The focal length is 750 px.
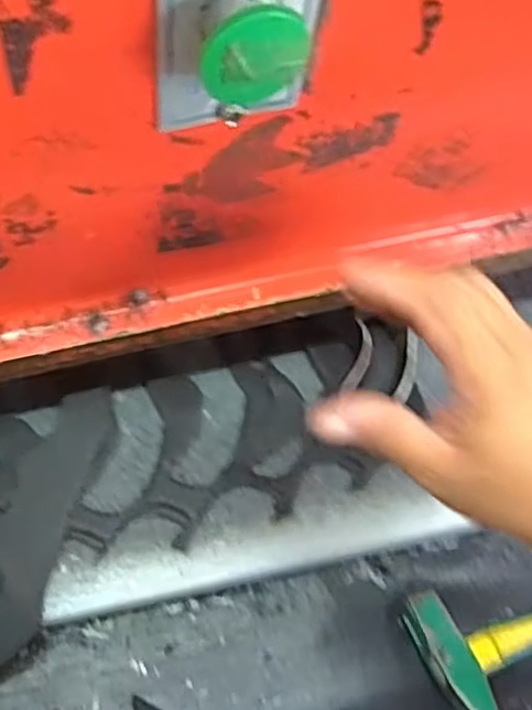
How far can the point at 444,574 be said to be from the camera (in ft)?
1.665

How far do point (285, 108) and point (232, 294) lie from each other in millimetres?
127

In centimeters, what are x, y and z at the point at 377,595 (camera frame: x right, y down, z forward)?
(7.4, 16.1, 49.6)

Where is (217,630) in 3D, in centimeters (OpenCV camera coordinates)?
(-3.1, 18.0, 47.4)

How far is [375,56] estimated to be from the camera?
1.115 ft

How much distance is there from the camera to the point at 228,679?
460mm

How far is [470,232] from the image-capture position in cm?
48.1

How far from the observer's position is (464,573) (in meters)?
0.509

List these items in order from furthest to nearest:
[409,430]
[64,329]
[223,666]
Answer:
[223,666], [64,329], [409,430]

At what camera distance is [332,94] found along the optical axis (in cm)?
34.8

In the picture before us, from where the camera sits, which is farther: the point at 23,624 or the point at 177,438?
the point at 177,438

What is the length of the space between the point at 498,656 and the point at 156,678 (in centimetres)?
21.4

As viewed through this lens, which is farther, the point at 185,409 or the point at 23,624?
the point at 185,409

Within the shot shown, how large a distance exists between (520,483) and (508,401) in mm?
36

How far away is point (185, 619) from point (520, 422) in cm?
26.6

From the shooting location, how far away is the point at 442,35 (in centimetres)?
34.2

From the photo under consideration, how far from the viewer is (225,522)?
1.547 feet

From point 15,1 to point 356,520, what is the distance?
1.136 ft

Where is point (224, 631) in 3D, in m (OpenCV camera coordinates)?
(-0.027, 0.181, 0.474)

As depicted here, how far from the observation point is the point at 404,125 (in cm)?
38.4

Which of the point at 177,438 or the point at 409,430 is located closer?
the point at 409,430

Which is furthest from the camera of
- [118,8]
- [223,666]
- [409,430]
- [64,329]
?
[223,666]

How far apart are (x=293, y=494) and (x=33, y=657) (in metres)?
0.199
